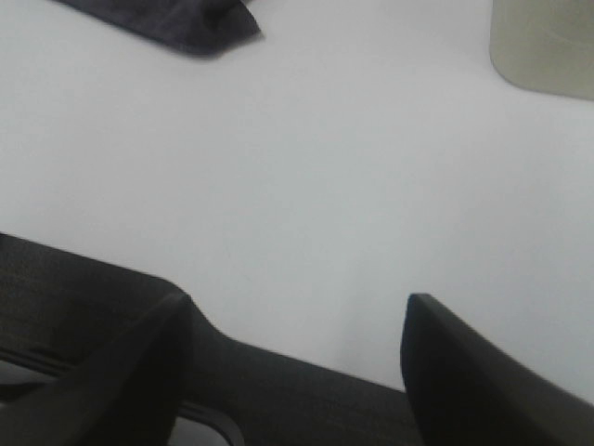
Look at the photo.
Sideways adjustment for the beige bin at pixel <541, 37>? Use metres. Answer in a sentence.
The left/right displacement of the beige bin at pixel <541, 37> relative to the tool tip is 0.155 m right.
I'd like the distance from the camera to the beige bin at pixel <541, 37>. Use metres. Answer in a sentence.
The beige bin at pixel <541, 37> sits 0.291 m from the camera.
